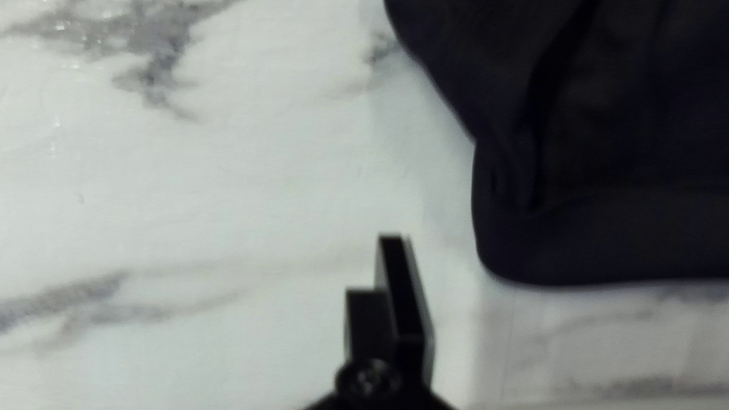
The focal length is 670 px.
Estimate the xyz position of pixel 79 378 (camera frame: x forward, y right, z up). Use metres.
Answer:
(0.291, -0.129, -0.078)

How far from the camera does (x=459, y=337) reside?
0.299 meters

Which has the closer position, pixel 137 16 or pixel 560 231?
pixel 137 16

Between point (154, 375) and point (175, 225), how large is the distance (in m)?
0.074

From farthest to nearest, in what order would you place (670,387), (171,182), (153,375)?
(670,387)
(153,375)
(171,182)

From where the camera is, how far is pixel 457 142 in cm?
26.9

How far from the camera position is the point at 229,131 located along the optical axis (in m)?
0.261

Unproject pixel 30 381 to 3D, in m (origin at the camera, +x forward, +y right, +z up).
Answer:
(0.289, -0.151, -0.079)

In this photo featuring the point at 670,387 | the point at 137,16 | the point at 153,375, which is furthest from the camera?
the point at 670,387

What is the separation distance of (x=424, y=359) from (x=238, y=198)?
0.567ft

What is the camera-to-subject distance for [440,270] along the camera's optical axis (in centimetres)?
28.7

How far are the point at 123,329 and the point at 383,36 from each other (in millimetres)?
165

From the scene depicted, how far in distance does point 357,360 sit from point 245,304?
0.185 m

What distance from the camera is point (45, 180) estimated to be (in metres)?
0.261

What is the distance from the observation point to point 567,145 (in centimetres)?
25.6

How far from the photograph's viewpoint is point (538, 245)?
274 millimetres

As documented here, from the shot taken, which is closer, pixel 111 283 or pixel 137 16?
pixel 137 16

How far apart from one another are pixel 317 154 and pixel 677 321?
0.176 metres

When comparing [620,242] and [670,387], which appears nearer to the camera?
[620,242]

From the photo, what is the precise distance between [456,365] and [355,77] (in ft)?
0.449

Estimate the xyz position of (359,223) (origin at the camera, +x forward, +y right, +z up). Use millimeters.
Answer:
(278, -2, -8)

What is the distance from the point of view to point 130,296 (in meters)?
0.280

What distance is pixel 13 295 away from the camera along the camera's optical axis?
27.5 centimetres
